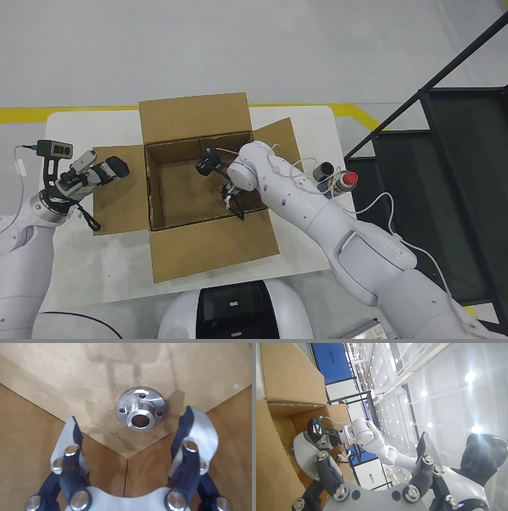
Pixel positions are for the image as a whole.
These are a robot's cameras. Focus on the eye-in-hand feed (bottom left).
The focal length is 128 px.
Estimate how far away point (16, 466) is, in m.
0.114
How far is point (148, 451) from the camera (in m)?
0.184
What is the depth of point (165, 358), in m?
0.111
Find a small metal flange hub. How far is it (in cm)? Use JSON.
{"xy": [140, 410], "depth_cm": 12.3}
